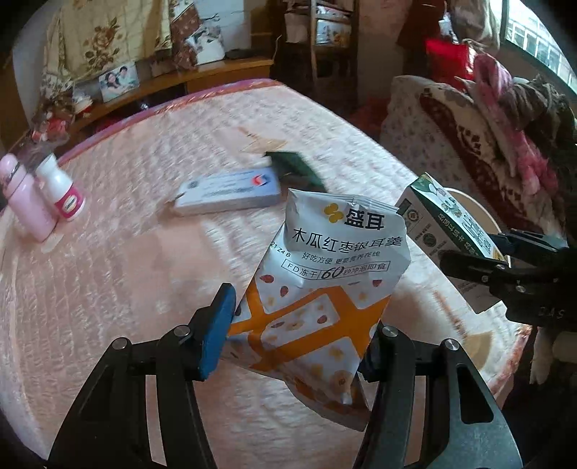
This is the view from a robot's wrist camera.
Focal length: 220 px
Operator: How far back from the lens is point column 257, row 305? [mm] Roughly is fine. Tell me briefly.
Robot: It's 96 millimeters away.
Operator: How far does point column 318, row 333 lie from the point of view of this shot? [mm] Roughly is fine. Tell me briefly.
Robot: Close to 76 millimeters.
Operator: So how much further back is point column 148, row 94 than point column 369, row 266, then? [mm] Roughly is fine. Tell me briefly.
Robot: My estimate is 793 millimeters.
